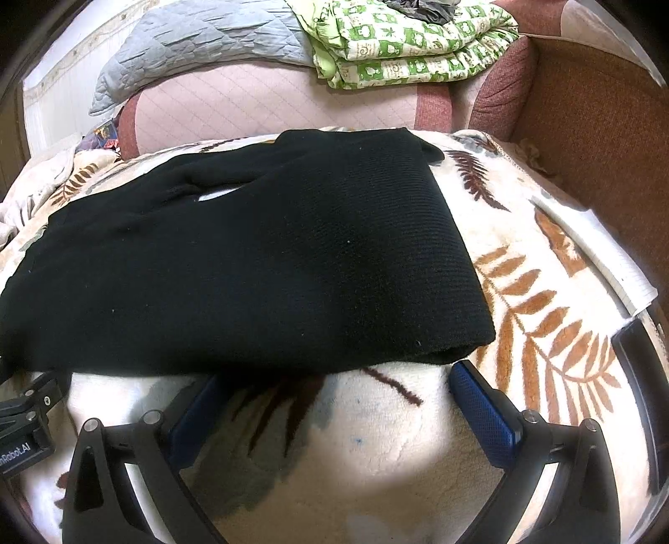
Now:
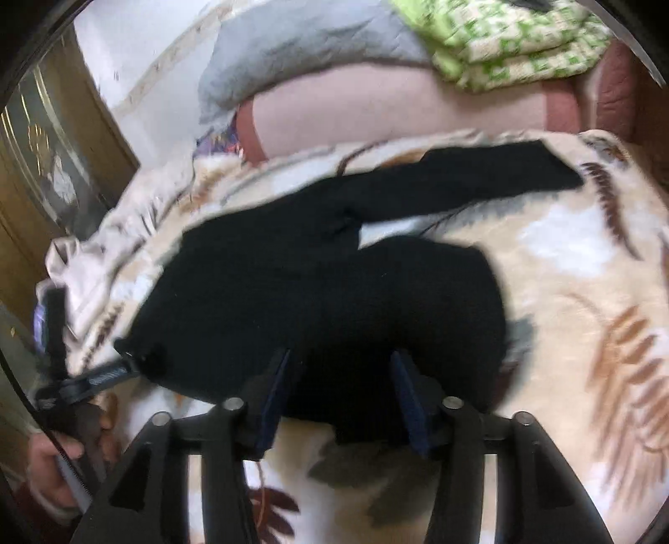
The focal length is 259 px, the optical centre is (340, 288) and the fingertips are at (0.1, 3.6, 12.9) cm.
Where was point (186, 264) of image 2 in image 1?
[45, 244]
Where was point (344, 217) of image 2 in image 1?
[184, 184]
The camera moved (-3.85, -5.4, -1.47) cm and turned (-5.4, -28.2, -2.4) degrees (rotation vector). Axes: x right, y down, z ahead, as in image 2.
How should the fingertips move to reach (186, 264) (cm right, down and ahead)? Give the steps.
Same point in image 1: (45, 244)
Lens distortion: too large to triangulate
Estimated depth ≈ 29.2 cm
Right of the camera ≈ -20.1 cm
Down from the camera ≈ -3.2 cm
Offset = (right, down, depth) - fingertips = (-20.1, -3.2, 29.2) - (0.1, 3.6, 12.9) = (-20.2, -6.8, 16.3) cm
Would closing now pinch that exact spot? no
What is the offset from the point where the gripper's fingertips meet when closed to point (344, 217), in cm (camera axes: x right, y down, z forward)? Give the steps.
Same point in image 1: (184, 184)
Lens distortion: too large to triangulate
Estimated depth ≈ 24.8 cm
Right of the camera ≈ 0.3 cm
Down from the camera ≈ -7.0 cm
Offset = (right, down, depth) - fingertips = (0.3, -7.0, 24.8) - (0.1, 3.6, 12.9) = (0.2, -10.6, 11.9) cm
Would closing now pinch that exact spot? no
